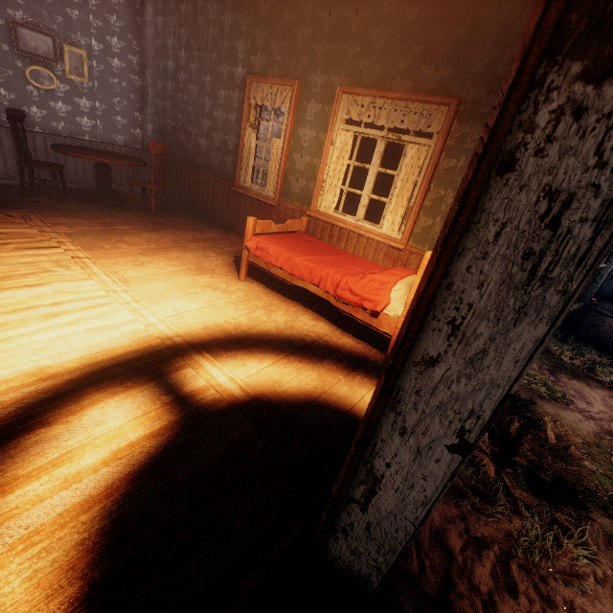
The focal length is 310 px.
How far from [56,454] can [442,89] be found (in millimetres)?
4506

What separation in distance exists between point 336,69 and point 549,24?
427 cm

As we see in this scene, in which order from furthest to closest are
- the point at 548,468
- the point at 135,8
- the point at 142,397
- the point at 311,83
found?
the point at 135,8
the point at 311,83
the point at 548,468
the point at 142,397

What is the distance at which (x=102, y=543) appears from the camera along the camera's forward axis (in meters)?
1.24

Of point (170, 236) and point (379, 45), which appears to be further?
point (170, 236)

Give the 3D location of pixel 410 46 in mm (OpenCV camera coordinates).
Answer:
(1164, -2913, 3434)

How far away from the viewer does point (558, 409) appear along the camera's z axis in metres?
4.09

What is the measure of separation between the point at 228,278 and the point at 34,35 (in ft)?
18.5

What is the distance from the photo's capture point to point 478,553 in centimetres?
222

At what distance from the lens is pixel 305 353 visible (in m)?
2.79

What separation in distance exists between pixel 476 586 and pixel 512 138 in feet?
8.74

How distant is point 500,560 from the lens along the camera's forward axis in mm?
2209

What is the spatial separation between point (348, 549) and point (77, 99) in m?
8.23

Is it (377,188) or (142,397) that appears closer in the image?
(142,397)

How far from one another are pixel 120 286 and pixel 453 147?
3.84m

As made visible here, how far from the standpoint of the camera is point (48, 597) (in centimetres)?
108

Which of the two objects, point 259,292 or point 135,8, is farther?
point 135,8

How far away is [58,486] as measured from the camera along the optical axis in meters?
1.39

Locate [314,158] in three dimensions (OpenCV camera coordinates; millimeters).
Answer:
(119, -2163, 4480)

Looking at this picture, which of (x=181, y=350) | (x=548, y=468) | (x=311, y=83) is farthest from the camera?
(x=311, y=83)

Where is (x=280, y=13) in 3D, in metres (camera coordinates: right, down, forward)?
(-0.37, -4.10, 4.29)

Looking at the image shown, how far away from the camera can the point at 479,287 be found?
29.8 inches

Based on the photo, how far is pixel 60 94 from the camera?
18.7 feet
